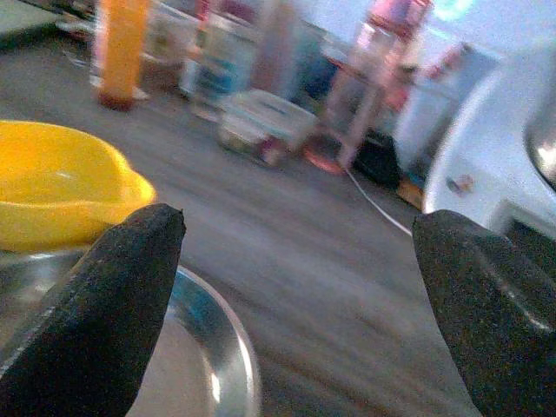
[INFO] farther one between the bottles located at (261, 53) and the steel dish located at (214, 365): bottles
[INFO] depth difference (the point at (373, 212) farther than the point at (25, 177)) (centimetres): 17.2
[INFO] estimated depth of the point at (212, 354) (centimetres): 17.5
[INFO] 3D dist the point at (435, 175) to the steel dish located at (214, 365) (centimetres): 31.4
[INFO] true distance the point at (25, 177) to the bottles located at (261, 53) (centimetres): 34.8
